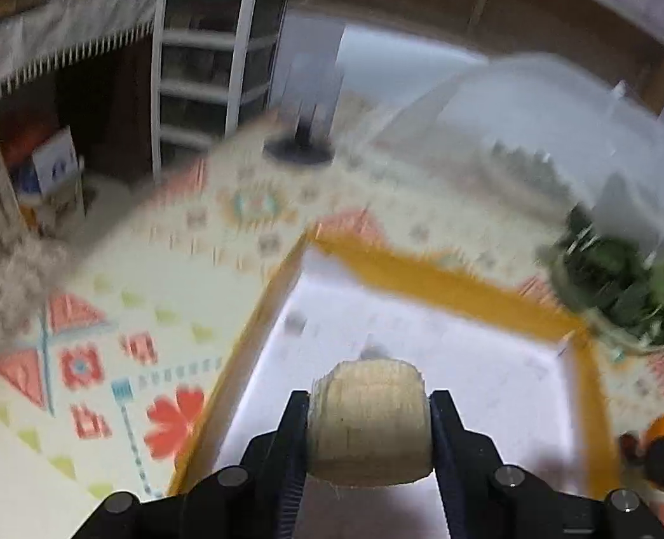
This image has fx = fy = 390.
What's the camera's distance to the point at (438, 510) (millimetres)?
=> 176 mm.
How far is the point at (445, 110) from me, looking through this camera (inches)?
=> 16.6 in.
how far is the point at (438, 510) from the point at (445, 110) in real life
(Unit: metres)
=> 0.411 m.
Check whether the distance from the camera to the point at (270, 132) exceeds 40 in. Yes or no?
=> No.
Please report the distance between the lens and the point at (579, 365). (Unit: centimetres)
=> 24.2 cm.
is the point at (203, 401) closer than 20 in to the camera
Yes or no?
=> Yes.
